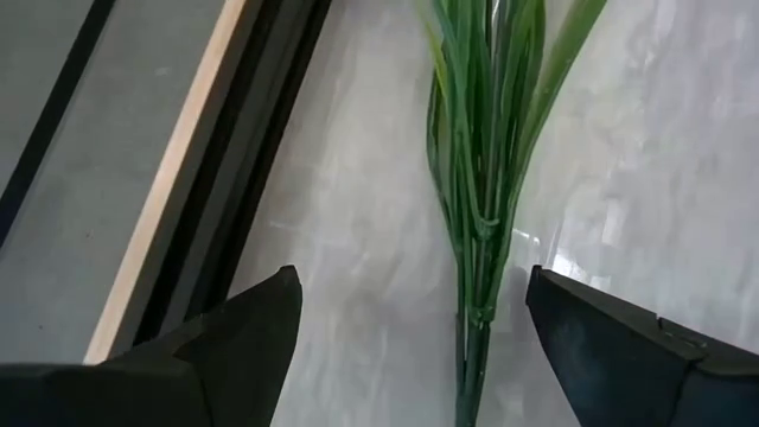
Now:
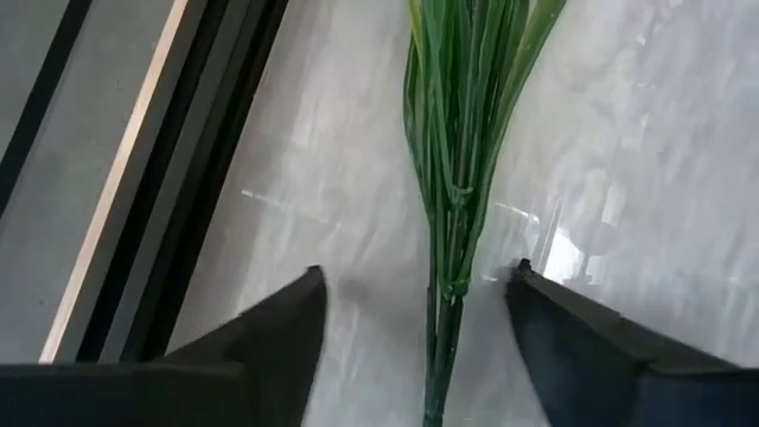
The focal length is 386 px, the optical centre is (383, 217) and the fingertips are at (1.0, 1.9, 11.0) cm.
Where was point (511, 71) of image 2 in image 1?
[529, 112]
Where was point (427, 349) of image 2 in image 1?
[457, 372]
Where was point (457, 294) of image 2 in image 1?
[484, 320]
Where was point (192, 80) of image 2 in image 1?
[230, 118]
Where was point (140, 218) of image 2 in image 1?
[183, 244]
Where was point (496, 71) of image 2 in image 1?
[514, 113]
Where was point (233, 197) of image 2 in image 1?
[263, 231]
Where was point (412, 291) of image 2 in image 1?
[438, 314]
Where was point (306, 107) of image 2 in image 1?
[333, 144]
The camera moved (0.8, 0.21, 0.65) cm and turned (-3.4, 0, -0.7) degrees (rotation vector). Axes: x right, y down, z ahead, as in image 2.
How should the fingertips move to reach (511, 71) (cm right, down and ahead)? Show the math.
Same point in image 1: (529, 112)
Lens distortion: small
Corrected for the turn = (529, 112) rotated by (3.4, 0, 0.7) degrees = (533, 89)
Disparity in x = 533 − 511 = 22 px
Pixels from centre = 533 − 383 = 150 px
Depth = (focal length × move right − pixels from centre × move ahead) / disparity = (386 × 0.8 − 150 × 0.65) / 22 = (308.8 − 97.5) / 22 = 211.3 / 22 = 9.6 cm
Right of the camera = (x − centre x) × depth / focal length = (511 − 383) × 9.6 / 386 = 3.2 cm
Down from the camera = (y − centre y) × depth / focal length = (71 − 217) × 9.6 / 386 = -3.6 cm
Offset = (right, down, depth) − fingertips = (3.2, -3.6, 9.6) − (1.0, 1.9, 11.0) = (2.2, -5.5, -1.4) cm
Would closing now pinch that exact spot? no
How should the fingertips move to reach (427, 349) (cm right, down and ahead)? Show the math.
Same point in image 1: (457, 372)
Lens distortion: small
Corrected for the turn = (457, 372) rotated by (3.4, 0, 0.7) degrees = (454, 347)
Disparity in x = 454 − 427 = 27 px
Pixels from centre = 454 − 383 = 71 px
Depth = (focal length × move right − pixels from centre × move ahead) / disparity = (386 × 0.8 − 71 × 0.65) / 27 = (308.8 − 46.15) / 27 = 262.65 / 27 = 9.7 cm
Right of the camera = (x − centre x) × depth / focal length = (427 − 383) × 9.7 / 386 = 1.1 cm
Down from the camera = (y − centre y) × depth / focal length = (349 − 217) × 9.7 / 386 = 3.3 cm
Offset = (right, down, depth) − fingertips = (1.1, 3.3, 9.7) − (1.0, 1.9, 11.0) = (0.1, 1.4, -1.3) cm
Would closing now pinch that exact spot? yes
